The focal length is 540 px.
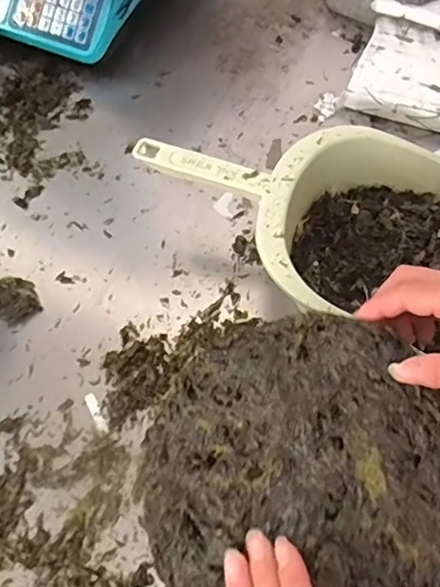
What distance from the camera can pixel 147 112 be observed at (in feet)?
2.228

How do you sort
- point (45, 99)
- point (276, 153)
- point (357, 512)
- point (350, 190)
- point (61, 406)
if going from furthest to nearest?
point (45, 99) → point (276, 153) → point (350, 190) → point (61, 406) → point (357, 512)

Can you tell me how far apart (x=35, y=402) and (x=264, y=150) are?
36.0cm

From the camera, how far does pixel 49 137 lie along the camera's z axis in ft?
2.195

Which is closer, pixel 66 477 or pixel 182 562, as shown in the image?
pixel 182 562

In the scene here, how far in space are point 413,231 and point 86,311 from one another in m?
0.331

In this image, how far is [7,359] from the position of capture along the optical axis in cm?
53.4

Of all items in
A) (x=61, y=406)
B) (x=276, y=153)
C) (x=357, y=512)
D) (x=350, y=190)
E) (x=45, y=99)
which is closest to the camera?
(x=357, y=512)

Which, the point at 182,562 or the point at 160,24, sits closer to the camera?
the point at 182,562

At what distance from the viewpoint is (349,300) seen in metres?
0.490

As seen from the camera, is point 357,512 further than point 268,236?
No

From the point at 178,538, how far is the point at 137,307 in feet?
0.824

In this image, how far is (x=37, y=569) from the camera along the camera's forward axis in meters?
0.443

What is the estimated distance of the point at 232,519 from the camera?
333mm

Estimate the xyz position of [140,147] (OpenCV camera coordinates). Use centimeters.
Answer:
(-7.0, -13.6, 50.1)

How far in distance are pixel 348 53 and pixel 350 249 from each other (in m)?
0.349

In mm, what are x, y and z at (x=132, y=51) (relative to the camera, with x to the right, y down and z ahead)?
(-115, -330, 735)

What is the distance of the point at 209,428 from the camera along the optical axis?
0.356 meters

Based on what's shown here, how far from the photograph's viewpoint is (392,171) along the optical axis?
541 mm

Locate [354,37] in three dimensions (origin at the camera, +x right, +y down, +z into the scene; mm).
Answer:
(189, -359, 717)

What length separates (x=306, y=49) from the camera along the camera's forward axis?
0.707m

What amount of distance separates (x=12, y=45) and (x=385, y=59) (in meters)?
0.497

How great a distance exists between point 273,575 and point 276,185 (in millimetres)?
308
